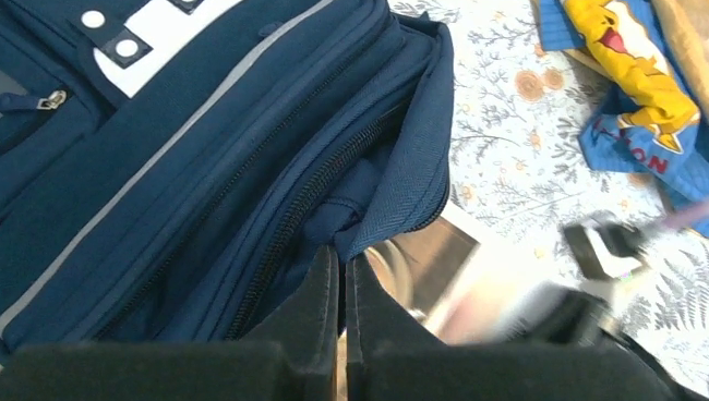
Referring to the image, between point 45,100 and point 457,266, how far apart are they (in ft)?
1.017

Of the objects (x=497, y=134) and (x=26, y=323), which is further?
(x=497, y=134)

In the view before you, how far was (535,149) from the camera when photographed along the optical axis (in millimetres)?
537

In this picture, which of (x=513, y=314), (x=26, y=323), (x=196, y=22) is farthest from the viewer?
(x=196, y=22)

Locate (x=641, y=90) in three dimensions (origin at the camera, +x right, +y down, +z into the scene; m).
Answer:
(0.315, -0.120, 0.509)

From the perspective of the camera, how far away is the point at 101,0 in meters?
0.333

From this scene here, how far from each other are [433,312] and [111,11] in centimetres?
30.6

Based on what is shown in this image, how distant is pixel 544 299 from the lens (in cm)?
28.2

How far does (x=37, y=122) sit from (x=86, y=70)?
5.6 centimetres

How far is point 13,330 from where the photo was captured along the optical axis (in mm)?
219

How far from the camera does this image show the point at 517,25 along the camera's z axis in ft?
1.849

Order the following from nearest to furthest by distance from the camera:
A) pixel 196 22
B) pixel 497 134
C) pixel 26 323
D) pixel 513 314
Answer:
pixel 26 323, pixel 513 314, pixel 196 22, pixel 497 134

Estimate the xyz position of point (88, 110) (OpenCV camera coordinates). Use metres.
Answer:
(-0.193, -0.065, 0.337)

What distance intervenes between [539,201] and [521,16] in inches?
9.00

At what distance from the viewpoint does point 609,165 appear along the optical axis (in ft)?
1.847

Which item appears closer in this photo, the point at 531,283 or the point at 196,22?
the point at 531,283

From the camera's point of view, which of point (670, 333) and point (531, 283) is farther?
point (670, 333)

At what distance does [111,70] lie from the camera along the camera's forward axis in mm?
326

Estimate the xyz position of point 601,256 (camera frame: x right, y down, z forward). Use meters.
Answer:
(0.158, 0.036, 0.299)

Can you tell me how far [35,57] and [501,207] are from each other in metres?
0.440

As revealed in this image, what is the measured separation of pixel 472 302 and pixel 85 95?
305mm

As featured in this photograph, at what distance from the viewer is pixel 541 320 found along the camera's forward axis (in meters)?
0.276

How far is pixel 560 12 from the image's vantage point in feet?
1.858
